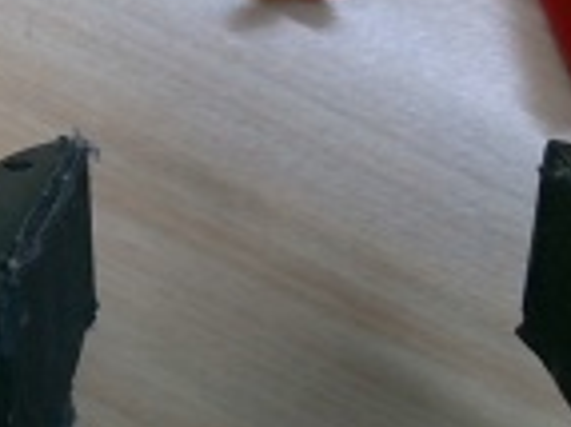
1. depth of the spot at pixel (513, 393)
around 12.9 cm
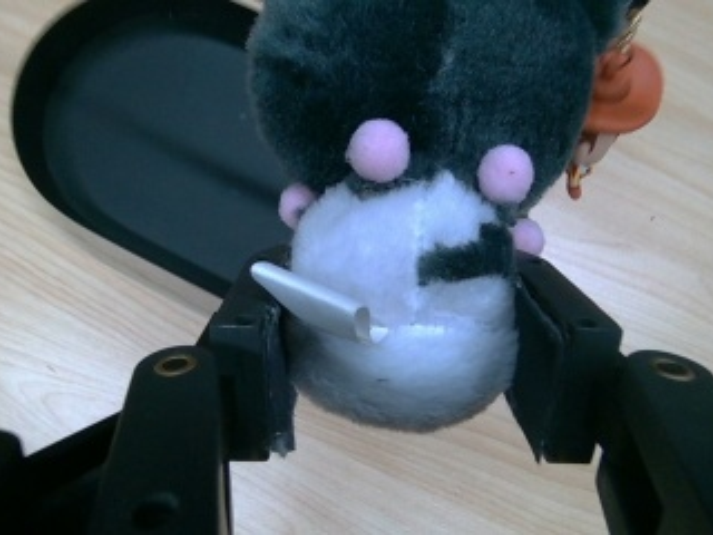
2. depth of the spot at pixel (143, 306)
around 27.6 cm
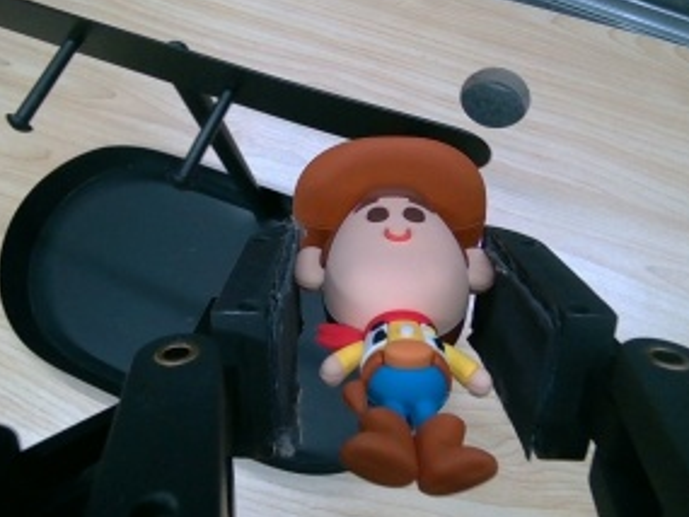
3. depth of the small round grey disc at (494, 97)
around 38.1 cm
